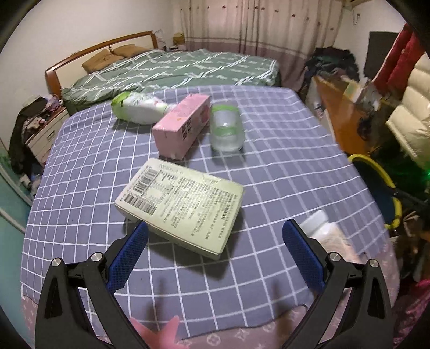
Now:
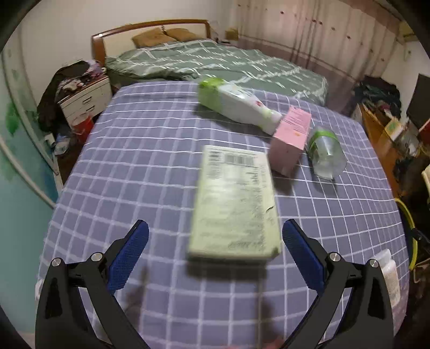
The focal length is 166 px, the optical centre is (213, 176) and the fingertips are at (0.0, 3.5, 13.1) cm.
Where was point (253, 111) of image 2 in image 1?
[151, 111]
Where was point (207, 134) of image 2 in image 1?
[119, 143]
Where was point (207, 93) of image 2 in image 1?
[118, 108]
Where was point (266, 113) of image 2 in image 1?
[162, 109]
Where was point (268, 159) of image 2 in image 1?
[158, 149]
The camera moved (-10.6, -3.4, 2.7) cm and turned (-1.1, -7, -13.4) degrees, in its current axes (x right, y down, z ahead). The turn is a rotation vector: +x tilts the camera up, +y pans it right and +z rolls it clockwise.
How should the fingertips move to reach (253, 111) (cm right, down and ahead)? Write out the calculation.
Same point in image 1: (151, 111)
Lens distortion: too large to triangulate
Estimated depth ≈ 23.6 cm
Right of the camera ≈ 6.2 cm
Down from the camera ≈ -10.1 cm
From the fingertips = (right, down, depth) − fingertips = (6.2, -10.1, 23.6) − (0.0, 3.5, 13.1) = (6.2, -13.6, 10.5) cm
Is that point where the fingertips would close? no
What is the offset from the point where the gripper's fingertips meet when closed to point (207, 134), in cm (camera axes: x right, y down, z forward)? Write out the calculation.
Same point in image 1: (119, 143)
Lens distortion: too large to triangulate
Estimated depth ≈ 24.0 cm
Right of the camera ≈ -0.8 cm
Down from the camera ≈ -6.3 cm
From the fingertips = (right, down, depth) − fingertips = (-0.8, -6.3, 24.0) − (0.0, 3.5, 13.1) = (-0.8, -9.8, 10.9) cm
Is that point where the fingertips would close? no
